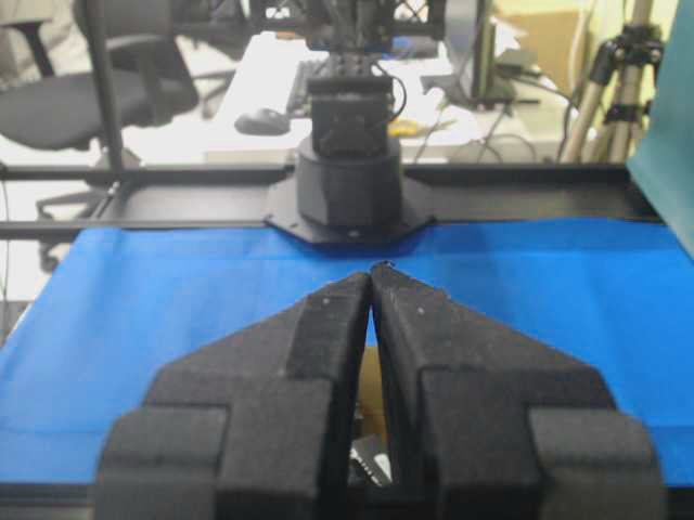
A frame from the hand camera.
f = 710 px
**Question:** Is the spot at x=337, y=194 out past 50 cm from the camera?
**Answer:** Yep.

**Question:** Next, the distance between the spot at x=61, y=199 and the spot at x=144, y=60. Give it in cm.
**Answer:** 101.8

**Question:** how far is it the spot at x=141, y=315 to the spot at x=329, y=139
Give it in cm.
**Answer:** 27.1

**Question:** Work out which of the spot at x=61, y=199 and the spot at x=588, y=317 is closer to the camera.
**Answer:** spot at x=588, y=317

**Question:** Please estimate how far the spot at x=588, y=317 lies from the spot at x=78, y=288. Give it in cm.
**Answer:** 50.9

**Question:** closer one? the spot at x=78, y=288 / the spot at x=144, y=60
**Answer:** spot at x=78, y=288

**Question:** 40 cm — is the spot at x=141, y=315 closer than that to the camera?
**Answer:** Nope.

